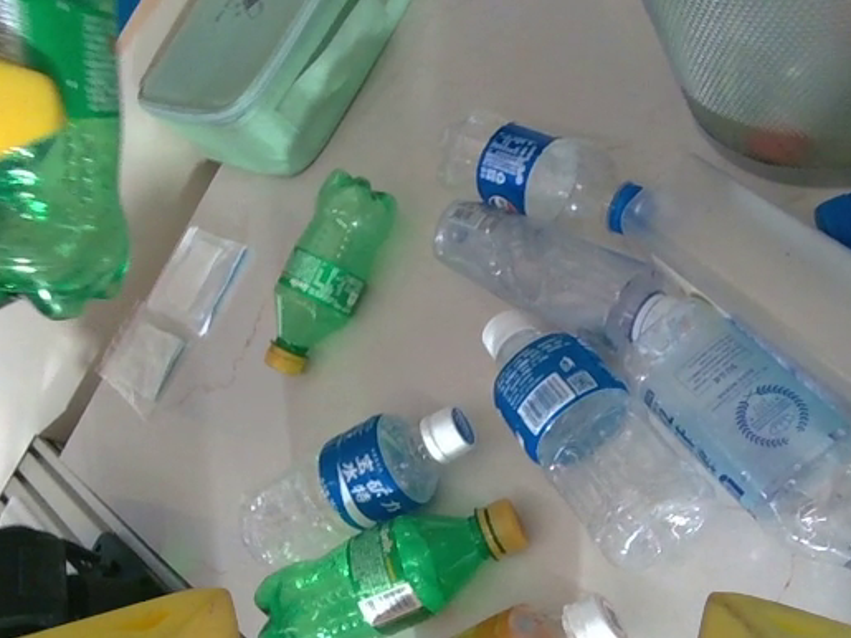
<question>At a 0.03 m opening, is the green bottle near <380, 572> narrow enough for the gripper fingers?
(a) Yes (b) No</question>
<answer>b</answer>
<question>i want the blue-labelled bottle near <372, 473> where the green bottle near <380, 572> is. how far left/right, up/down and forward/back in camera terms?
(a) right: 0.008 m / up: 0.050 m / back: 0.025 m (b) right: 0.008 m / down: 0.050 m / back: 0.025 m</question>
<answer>b</answer>
